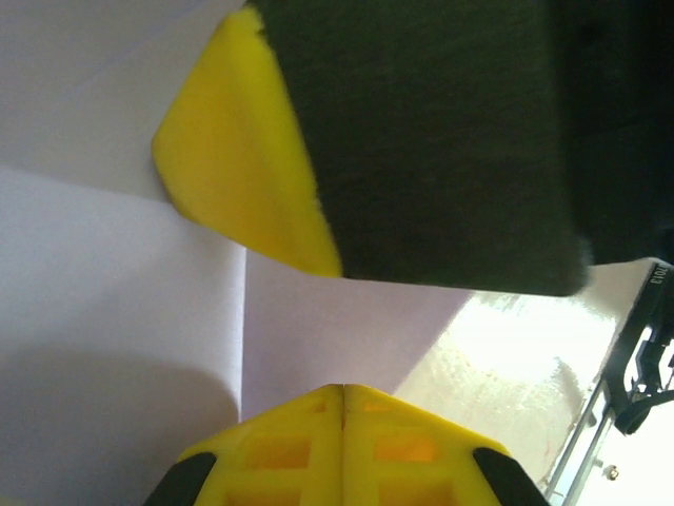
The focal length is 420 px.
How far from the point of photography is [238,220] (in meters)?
0.063

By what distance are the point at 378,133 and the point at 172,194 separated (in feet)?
0.142

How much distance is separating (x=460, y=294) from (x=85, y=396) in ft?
0.377

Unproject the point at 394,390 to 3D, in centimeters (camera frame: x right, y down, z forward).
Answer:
(1.8, 4.3, 13.0)

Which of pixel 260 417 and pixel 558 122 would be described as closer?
pixel 558 122

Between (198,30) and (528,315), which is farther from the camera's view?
(528,315)

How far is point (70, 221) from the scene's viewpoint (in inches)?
2.80

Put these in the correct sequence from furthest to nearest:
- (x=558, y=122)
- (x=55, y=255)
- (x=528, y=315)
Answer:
1. (x=528, y=315)
2. (x=55, y=255)
3. (x=558, y=122)

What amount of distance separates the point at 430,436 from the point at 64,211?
73 millimetres

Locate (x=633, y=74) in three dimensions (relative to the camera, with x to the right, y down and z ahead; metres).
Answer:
(0.036, -0.022, 0.050)

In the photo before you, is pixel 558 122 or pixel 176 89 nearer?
pixel 558 122

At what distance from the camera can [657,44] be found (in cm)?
4.9

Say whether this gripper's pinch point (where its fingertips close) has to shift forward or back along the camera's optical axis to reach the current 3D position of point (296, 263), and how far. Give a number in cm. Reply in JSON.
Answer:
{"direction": "back", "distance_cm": 3.6}

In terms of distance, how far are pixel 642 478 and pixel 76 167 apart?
0.440m

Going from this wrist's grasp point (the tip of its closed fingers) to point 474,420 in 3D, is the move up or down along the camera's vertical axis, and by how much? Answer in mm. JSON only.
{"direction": "down", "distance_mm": 32}

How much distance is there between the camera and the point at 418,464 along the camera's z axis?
6.1 cm

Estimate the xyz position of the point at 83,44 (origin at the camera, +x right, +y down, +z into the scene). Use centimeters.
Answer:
(-4.3, -3.5, 6.9)

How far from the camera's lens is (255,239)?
0.062m

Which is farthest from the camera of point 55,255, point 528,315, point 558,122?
point 528,315

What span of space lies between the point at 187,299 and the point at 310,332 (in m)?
0.034

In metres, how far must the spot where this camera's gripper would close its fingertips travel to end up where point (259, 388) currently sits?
0.021

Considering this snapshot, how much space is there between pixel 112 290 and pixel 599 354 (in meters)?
0.263

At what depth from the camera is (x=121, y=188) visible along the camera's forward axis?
0.075 meters

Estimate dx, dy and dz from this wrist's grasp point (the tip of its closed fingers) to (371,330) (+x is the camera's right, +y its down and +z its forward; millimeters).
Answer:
(8, -12, 27)

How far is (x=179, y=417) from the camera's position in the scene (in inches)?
3.44

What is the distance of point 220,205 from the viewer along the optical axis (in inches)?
2.54

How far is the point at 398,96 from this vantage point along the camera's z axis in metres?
0.048
